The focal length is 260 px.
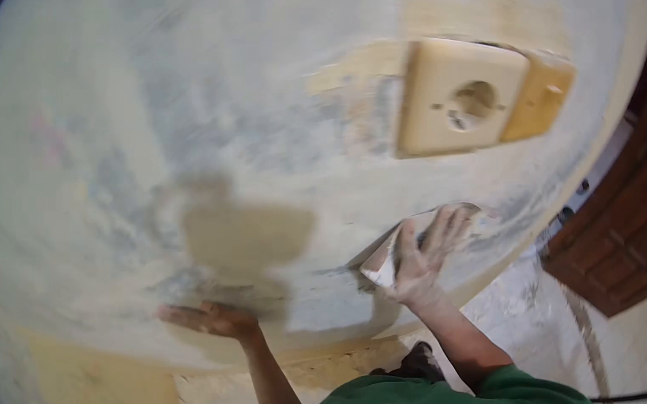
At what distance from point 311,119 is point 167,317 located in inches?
14.60

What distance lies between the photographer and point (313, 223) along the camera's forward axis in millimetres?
218

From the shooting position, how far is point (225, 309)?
327 millimetres

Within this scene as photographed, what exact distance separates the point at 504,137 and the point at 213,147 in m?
0.202

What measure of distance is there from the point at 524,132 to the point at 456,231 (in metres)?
0.151

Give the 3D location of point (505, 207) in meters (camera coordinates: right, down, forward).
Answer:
(0.249, 0.005, 0.294)

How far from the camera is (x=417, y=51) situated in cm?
11.3

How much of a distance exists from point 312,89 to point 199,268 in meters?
0.209

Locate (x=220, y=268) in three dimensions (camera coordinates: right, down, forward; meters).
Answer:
(-0.106, 0.067, 0.246)

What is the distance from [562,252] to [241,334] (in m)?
1.896

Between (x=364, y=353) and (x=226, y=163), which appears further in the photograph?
(x=364, y=353)

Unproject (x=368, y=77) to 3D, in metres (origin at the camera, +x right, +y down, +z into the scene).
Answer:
(0.023, -0.067, 0.126)

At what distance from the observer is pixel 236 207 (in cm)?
18.2

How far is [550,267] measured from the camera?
126.3cm

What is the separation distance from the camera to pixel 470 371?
0.975ft

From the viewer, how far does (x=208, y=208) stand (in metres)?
0.175

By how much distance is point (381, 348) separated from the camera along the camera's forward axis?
1.280 metres

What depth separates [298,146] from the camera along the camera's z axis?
15.4 centimetres

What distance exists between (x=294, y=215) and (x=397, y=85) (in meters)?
0.123
